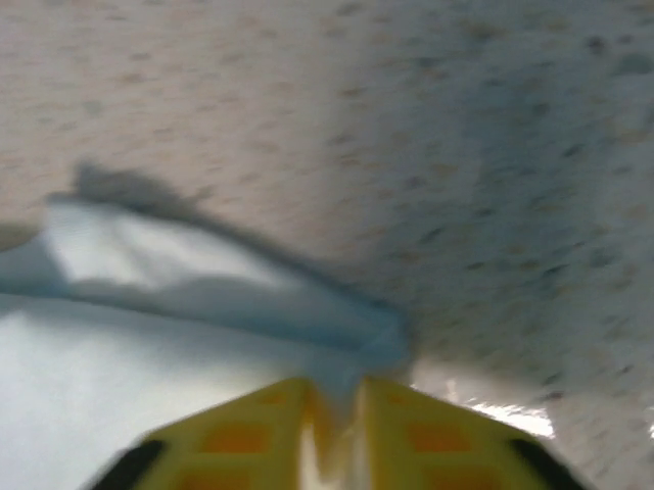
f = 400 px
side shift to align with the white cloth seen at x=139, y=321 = 6.1 centimeters left
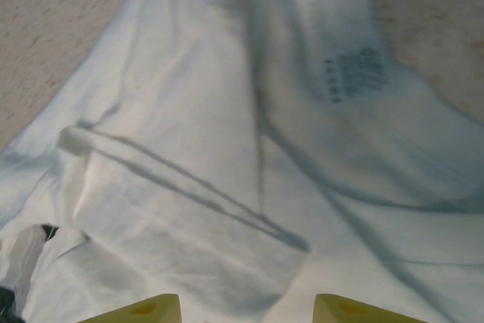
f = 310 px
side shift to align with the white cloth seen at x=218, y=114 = 1.4 centimeters left
